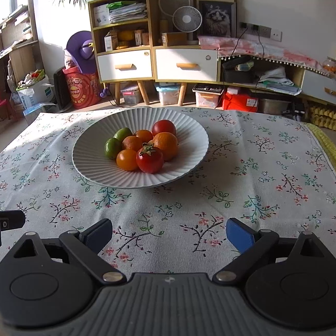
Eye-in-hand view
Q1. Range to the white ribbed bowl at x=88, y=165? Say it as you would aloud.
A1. Twenty-five centimetres.

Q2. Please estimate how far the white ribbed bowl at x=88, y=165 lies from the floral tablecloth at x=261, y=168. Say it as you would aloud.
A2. Twenty-five centimetres.

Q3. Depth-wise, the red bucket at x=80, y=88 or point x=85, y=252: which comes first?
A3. Point x=85, y=252.

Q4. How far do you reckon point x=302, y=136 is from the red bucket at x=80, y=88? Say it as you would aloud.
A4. One hundred thirty-eight centimetres.

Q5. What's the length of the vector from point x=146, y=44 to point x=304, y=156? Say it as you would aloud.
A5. One hundred fourteen centimetres.

